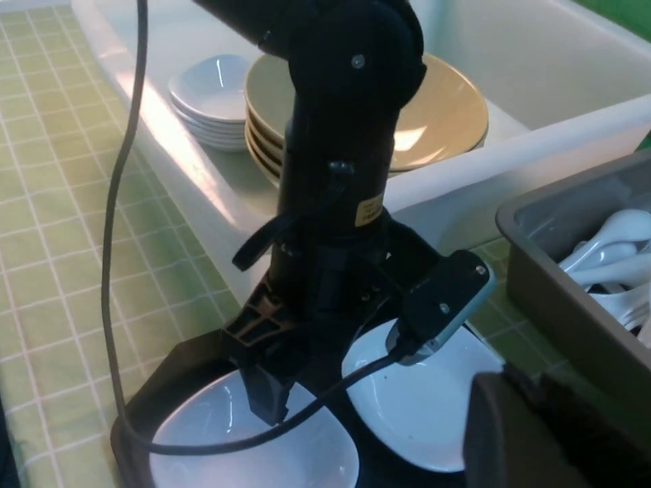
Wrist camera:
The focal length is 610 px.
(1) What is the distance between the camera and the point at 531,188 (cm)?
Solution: The depth is 57.5 centimeters.
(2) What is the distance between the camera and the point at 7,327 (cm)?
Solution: The depth is 49.9 centimeters.
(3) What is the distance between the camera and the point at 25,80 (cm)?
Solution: The depth is 77.2 centimeters.
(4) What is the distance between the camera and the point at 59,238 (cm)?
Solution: The depth is 57.8 centimeters.
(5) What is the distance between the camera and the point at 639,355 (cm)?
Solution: The depth is 43.0 centimeters.
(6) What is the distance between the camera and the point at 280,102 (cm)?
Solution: The depth is 58.6 centimeters.
